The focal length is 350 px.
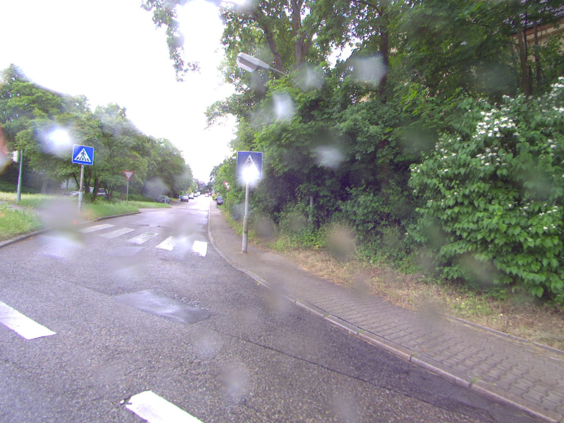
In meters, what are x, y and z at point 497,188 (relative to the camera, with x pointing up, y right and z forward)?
(0.39, 3.64, 5.71)

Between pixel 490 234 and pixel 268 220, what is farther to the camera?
pixel 268 220

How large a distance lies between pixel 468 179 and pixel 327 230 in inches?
191

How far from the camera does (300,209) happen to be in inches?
444

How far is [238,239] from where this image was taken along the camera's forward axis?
48.5ft

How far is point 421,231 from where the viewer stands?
786 cm

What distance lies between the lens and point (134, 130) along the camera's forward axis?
21121mm

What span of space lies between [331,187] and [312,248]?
6.44 ft

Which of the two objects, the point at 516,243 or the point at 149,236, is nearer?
the point at 516,243

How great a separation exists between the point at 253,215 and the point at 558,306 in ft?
42.0

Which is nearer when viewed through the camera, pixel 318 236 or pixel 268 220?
pixel 318 236

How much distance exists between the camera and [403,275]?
25.2 feet

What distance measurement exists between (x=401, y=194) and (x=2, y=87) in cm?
4954

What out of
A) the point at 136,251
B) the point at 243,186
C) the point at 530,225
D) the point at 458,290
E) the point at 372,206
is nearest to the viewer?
the point at 530,225

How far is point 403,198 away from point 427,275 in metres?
2.01

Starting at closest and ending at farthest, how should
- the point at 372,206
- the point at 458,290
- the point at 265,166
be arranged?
the point at 458,290 → the point at 372,206 → the point at 265,166

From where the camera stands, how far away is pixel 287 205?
518 inches

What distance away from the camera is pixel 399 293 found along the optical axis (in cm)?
670

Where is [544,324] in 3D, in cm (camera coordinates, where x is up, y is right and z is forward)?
(-165, 399, 504)

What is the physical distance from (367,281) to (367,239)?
2.33m

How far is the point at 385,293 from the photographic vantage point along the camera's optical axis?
6859 mm

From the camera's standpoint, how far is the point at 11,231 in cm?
910

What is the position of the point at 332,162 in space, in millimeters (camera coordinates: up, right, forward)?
(1299, 1405, 9664)
